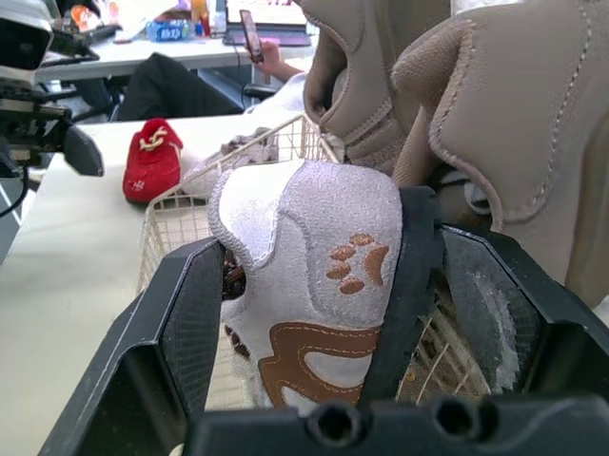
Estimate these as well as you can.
* **camera depth of the spot at [385, 343] (inches):** 3.9
* **camera depth of the spot at [296, 226] (inches):** 3.7
* **camera depth of the spot at [451, 119] (inches):** 3.3
* **camera depth of the spot at [301, 298] (inches):** 3.8
* **camera depth of the spot at [321, 95] (inches):** 9.2
* **camera depth of the spot at [579, 301] (inches):** 2.5
